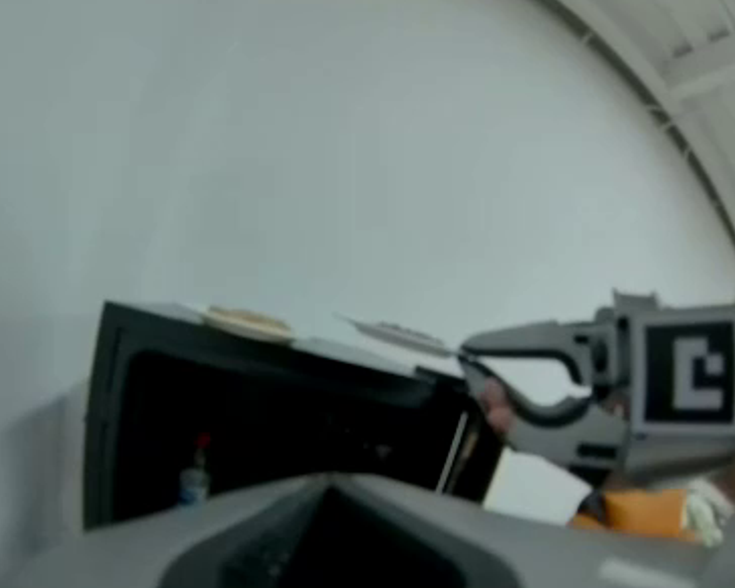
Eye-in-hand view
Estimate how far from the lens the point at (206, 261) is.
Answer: 58.5cm.
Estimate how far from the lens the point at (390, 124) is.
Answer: 75.7cm.
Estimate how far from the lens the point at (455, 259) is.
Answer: 79.5cm.
